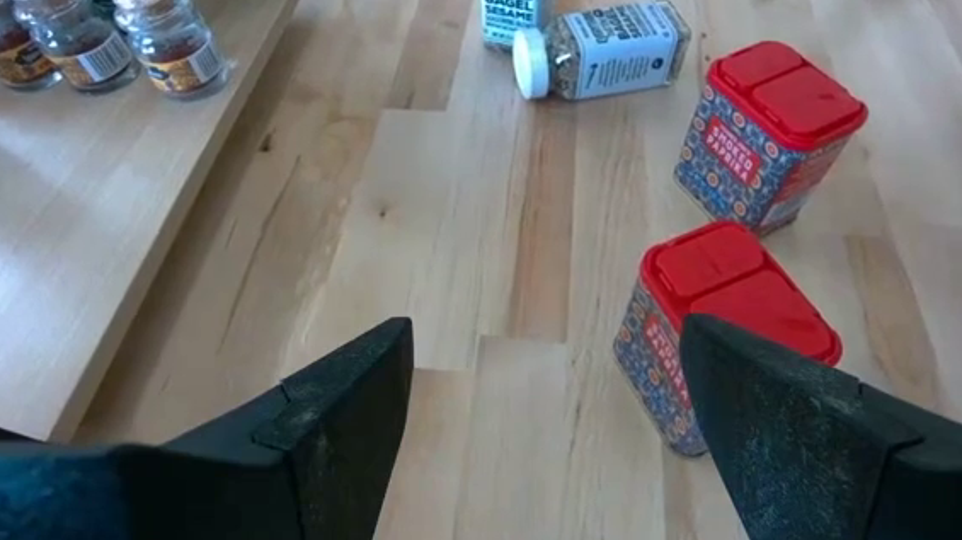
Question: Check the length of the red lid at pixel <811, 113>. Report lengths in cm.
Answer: 6.4cm

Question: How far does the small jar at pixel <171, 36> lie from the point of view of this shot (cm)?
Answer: 29.3cm

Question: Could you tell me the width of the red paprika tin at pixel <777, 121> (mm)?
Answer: 73mm

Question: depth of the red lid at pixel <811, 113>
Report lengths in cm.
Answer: 24.8cm

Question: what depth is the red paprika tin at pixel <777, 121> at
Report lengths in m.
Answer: 0.248m

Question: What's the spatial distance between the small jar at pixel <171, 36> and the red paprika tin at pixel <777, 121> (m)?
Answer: 0.310m

